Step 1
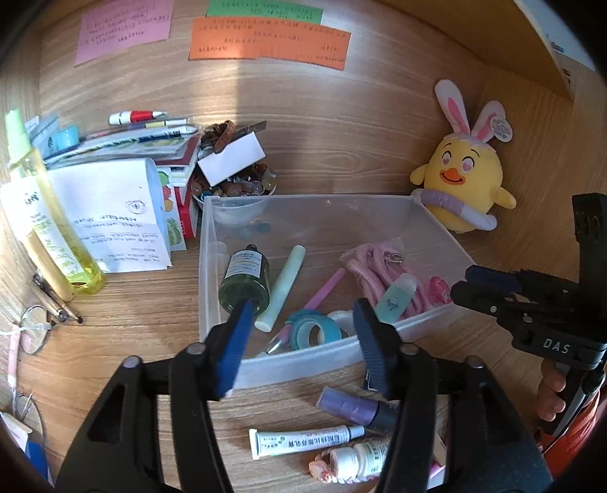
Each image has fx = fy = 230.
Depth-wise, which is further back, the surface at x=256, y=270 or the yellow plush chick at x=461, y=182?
The yellow plush chick at x=461, y=182
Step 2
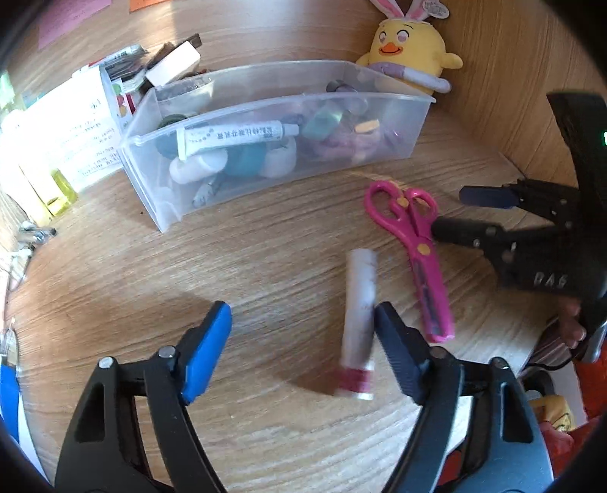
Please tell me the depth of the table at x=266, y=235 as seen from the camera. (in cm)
Approximately 15.5cm
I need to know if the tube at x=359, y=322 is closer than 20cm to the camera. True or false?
True
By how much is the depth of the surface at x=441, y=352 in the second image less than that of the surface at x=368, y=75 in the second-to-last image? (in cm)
20.3cm
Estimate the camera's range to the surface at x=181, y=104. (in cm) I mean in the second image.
Approximately 21.5cm
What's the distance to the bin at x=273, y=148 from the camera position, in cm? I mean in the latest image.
Approximately 15.2cm
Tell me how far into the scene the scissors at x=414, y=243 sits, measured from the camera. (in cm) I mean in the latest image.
Approximately 14.6cm
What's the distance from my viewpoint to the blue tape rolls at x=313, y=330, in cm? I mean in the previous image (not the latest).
Approximately 18.7cm
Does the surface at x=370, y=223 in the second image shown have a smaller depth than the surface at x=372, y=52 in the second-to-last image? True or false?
True
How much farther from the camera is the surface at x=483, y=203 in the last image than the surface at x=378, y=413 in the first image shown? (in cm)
2.7cm
